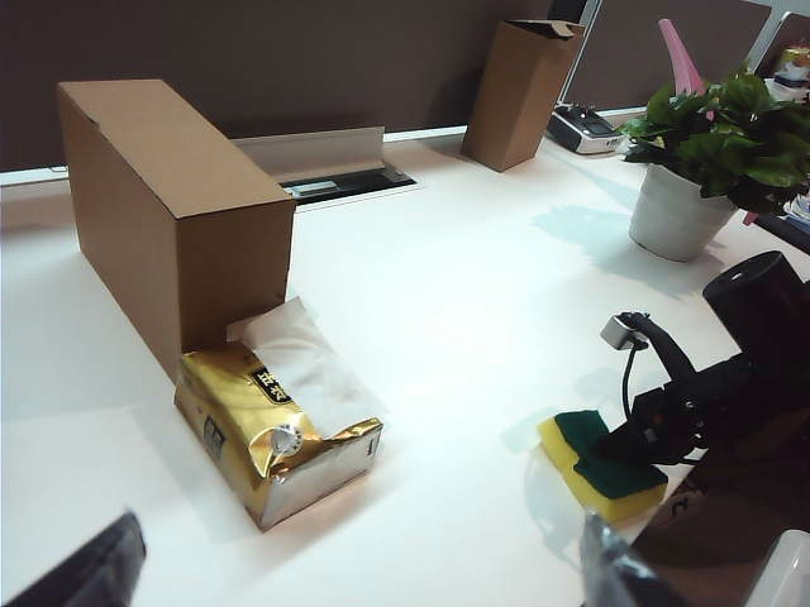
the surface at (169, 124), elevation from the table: 18 centimeters
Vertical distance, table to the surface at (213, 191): 18 centimeters
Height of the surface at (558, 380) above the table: 0 centimeters
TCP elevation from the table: 29 centimeters
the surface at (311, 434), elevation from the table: 6 centimeters
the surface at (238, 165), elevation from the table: 18 centimeters
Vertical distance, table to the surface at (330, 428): 6 centimeters
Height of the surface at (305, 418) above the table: 6 centimeters
